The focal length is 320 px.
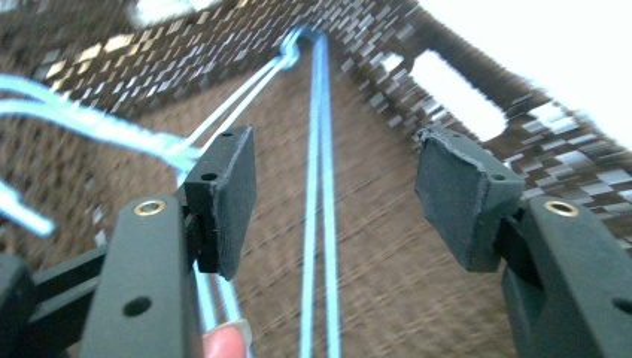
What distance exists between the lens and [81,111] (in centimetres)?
28.0

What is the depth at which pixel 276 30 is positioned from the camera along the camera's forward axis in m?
0.327

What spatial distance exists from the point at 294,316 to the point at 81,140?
23.2cm

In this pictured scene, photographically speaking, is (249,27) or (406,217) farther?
(249,27)

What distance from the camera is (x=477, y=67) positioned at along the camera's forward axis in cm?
19.0

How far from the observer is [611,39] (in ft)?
1.174

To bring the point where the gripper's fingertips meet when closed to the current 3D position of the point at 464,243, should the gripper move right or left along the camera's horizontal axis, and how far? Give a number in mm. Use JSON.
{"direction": "right", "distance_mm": 37}

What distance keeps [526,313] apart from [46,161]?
0.257 m

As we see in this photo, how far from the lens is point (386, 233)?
9.43 inches

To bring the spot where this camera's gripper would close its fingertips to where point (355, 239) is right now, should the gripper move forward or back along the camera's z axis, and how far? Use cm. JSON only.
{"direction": "forward", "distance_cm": 12.9}

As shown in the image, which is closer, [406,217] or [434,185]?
[434,185]

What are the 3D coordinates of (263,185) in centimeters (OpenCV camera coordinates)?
(-4.2, 0.5, 26.0)

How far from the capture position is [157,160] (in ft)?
0.893

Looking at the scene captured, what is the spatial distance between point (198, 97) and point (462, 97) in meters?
0.230

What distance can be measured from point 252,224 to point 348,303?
0.089m

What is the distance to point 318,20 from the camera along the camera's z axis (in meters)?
0.330

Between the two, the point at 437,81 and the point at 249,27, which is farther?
the point at 249,27

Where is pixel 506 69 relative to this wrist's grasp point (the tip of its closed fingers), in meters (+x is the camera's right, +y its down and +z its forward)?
(0.099, -0.055, 0.068)

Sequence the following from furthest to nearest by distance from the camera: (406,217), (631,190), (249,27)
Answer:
(249,27) → (406,217) → (631,190)

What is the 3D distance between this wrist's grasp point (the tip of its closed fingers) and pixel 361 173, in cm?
16.1

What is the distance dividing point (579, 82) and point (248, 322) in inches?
15.03

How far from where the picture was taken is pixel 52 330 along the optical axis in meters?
0.062

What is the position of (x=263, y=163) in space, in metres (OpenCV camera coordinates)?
(-0.044, -0.013, 0.270)

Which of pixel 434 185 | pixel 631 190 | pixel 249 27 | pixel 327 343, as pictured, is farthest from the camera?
pixel 249 27

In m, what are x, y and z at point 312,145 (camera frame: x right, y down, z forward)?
(-0.003, -0.029, 0.279)

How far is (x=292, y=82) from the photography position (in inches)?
12.47

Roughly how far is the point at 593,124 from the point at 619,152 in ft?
0.053
